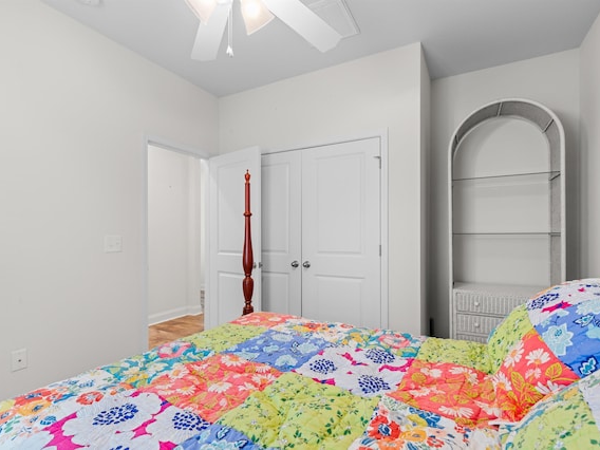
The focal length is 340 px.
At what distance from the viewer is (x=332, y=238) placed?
3.18m

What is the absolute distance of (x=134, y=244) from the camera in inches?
111

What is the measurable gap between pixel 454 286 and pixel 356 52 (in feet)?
7.08

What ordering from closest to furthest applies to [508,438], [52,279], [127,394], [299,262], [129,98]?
[508,438], [127,394], [52,279], [129,98], [299,262]

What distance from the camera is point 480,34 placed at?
2.65 metres

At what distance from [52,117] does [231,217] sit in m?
1.70

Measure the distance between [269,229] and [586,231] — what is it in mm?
2648

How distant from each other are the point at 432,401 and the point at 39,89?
2.80m

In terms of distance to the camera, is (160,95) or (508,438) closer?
(508,438)

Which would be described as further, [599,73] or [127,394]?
[599,73]

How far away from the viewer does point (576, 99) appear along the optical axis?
2900mm

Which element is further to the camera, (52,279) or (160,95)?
(160,95)

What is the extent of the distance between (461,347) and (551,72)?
2737 millimetres

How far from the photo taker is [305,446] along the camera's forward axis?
811 millimetres

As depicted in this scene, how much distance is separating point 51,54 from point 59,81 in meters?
0.17

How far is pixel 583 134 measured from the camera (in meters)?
2.74

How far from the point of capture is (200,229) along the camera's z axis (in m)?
5.06

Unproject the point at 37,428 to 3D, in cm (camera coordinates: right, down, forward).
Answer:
(-66, 51, 84)

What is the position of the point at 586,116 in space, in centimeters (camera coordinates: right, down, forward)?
(219, -83, 267)

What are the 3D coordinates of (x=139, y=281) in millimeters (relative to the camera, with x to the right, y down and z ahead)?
(-1341, 472, 2844)

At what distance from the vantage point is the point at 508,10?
7.78 feet

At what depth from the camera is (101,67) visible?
8.55 feet

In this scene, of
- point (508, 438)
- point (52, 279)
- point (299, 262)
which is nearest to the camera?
point (508, 438)
